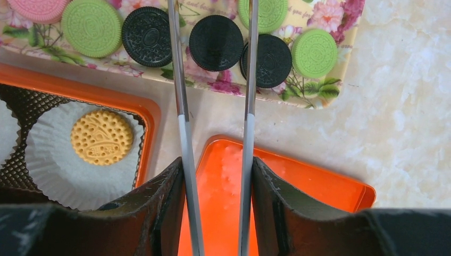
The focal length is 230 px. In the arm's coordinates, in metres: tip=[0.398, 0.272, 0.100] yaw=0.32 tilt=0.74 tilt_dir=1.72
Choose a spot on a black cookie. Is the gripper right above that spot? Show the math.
Black cookie: at (216, 42)
Spot straight below the gripper: (208, 140)
Offset right in the picture ~ 0.005 m
Offset up in the picture ~ 0.086 m
Picture right, in the arm's axes = (cos(yaw), sin(yaw)) = (cos(0.32), sin(0.32)) = (0.949, 0.315)
Picture up, in the arm's axes = (-sin(yaw), cos(yaw)) = (-0.315, 0.949)
Move = offset right * picture right + offset up * picture up = 0.005 * (0.949, 0.315) + 0.086 * (-0.315, 0.949) = (-0.022, 0.083) m
Target = tip + move = (0.398, 0.272) + (-0.022, 0.083) = (0.376, 0.355) m
Distance to move = sqrt((-0.022)**2 + 0.083**2) = 0.086 m
Lined up (within 0.02 m)? 0.086 >= 0.02, so no
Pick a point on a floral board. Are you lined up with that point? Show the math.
Floral board: at (349, 16)
Spot straight below the gripper: (208, 140)
Offset right in the picture ~ 0.130 m
Offset up in the picture ~ 0.117 m
Picture right, in the arm's axes = (cos(yaw), sin(yaw)) = (cos(0.32), sin(0.32)) = (0.949, 0.315)
Picture up, in the arm's axes = (-sin(yaw), cos(yaw)) = (-0.315, 0.949)
Move = offset right * picture right + offset up * picture up = 0.130 * (0.949, 0.315) + 0.117 * (-0.315, 0.949) = (0.087, 0.152) m
Target = tip + move = (0.398, 0.272) + (0.087, 0.152) = (0.485, 0.424) m
Distance to move = sqrt(0.087**2 + 0.152**2) = 0.175 m
Lined up (within 0.02 m)? 0.175 >= 0.02, so no
